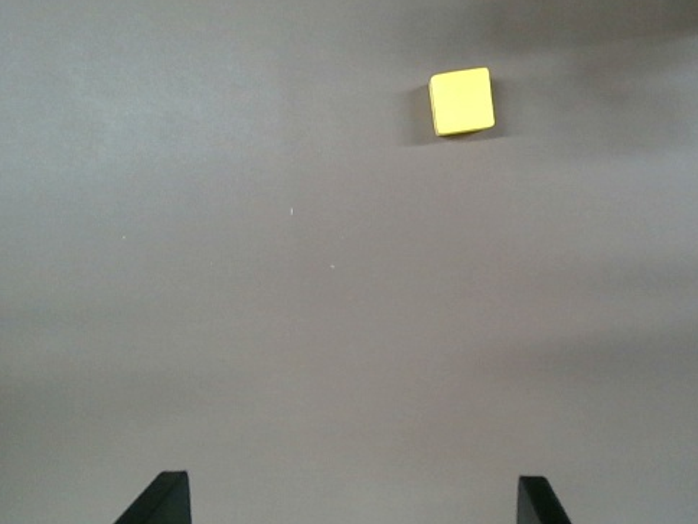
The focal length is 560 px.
Homework: given the wrist camera view, must the robot's hand move up or down to point directly at the block? Answer: Head up to aim at the block.
Ignoring left-right and up-down, how far ahead of the fingers along the approach axis is the block? In inches, please. Answer: 13.2 inches or so.
Work out how far left or right the block is from the claw. In inches, please. Answer: Probably 2.7 inches right.
